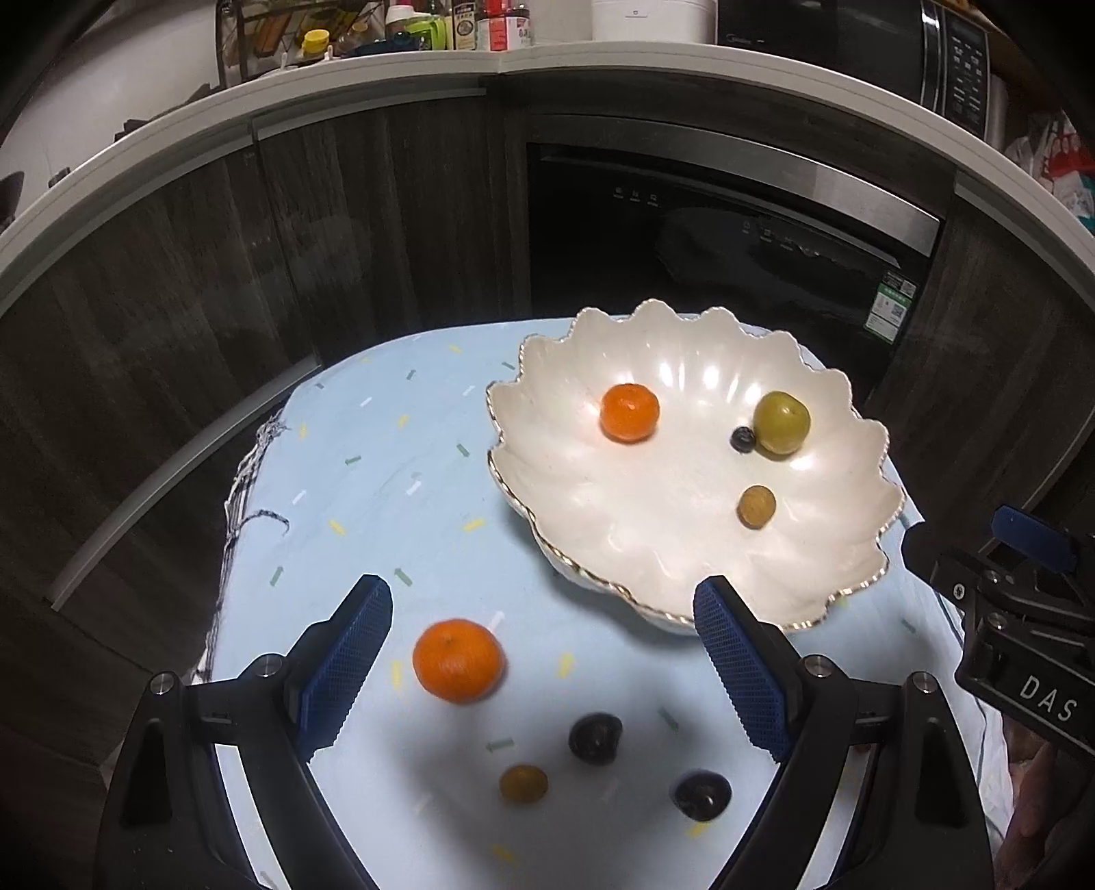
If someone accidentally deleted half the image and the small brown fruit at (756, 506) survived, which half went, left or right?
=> left
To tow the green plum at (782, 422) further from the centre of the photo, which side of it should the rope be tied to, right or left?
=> right
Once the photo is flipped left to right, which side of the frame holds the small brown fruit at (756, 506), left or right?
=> left
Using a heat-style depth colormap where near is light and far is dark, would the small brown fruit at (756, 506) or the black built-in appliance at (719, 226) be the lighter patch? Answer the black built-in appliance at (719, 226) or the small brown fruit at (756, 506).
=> the small brown fruit
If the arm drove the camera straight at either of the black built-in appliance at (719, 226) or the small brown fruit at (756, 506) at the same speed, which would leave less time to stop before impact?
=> the small brown fruit
